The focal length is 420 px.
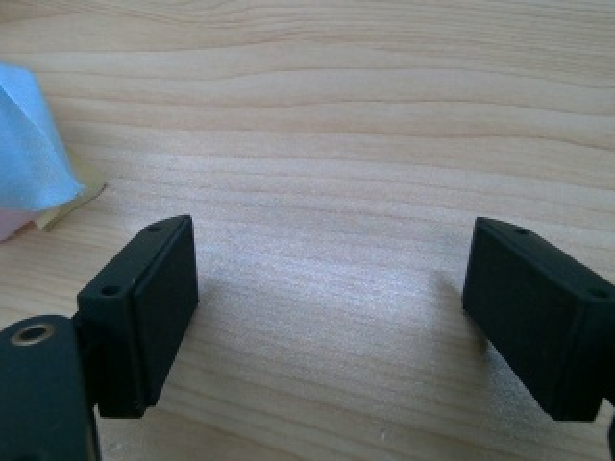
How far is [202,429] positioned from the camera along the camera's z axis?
9.0 cm

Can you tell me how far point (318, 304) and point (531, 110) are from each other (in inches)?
3.80

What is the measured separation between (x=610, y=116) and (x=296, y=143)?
102mm

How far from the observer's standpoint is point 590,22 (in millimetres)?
159

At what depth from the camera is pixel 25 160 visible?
0.289 ft

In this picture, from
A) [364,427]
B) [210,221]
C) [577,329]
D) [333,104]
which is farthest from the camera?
[333,104]

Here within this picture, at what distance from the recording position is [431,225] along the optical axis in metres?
0.116

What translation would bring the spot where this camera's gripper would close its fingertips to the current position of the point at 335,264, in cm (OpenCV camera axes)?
(0.1, 0.2, -0.3)

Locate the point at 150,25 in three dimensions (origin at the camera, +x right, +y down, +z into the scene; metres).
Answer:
(-0.059, -0.077, 0.154)

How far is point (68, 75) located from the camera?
0.463ft

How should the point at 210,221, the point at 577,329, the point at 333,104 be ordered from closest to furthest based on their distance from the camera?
the point at 577,329 → the point at 210,221 → the point at 333,104

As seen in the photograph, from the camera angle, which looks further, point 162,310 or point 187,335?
point 187,335

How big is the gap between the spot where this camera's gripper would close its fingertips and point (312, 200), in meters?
0.017

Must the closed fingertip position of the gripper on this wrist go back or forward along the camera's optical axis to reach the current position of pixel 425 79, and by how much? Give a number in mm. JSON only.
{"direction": "forward", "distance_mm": 31}

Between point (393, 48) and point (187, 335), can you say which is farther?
point (393, 48)

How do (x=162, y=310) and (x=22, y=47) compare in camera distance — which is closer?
(x=162, y=310)

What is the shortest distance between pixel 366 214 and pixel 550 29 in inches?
4.31

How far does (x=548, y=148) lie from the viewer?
129mm

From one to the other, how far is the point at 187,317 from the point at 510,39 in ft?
0.486

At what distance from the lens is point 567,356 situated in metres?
0.065

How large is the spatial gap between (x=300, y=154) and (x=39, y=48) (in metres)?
0.106

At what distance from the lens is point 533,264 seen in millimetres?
72

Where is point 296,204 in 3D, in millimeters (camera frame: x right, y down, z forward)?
(-3, -7, 118)

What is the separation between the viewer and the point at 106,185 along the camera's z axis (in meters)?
0.120

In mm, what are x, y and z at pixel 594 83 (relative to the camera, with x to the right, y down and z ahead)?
(98, -50, 143)

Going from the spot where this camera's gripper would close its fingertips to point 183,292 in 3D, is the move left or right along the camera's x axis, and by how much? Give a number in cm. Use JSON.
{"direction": "left", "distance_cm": 3.1}

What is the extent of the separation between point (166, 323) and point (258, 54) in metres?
0.109
